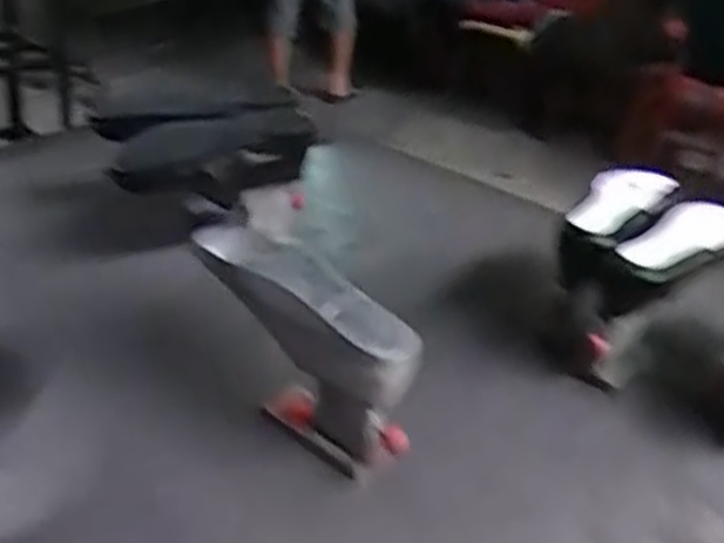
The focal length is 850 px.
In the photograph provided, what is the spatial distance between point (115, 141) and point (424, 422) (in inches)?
22.41

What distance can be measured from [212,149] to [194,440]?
0.421 metres

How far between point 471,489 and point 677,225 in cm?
45.7

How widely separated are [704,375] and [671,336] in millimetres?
76

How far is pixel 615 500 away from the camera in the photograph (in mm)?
903

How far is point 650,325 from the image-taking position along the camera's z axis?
3.601 feet

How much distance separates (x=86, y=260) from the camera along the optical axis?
1173 mm

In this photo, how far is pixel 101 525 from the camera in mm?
775

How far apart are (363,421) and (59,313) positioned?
0.500 m

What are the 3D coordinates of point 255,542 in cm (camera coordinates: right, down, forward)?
(-9.8, 24.9, 77.7)

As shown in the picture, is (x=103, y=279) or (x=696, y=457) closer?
(x=696, y=457)

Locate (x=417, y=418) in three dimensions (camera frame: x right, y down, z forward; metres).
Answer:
(0.056, 0.150, 0.873)

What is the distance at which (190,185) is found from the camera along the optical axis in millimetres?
1114

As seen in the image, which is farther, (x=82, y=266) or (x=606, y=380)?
(x=82, y=266)

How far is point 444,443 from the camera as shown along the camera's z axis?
0.872 m

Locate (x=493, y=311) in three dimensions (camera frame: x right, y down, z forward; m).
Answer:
(0.186, 0.057, 1.211)

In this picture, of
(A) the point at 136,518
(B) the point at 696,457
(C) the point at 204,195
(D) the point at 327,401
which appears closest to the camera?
(A) the point at 136,518

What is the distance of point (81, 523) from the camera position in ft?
2.550

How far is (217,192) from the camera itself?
115.0 cm

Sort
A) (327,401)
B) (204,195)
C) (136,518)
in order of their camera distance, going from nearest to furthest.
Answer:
(136,518)
(327,401)
(204,195)

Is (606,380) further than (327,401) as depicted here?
Yes

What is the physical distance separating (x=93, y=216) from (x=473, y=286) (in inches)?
21.85

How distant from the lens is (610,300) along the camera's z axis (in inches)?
41.65
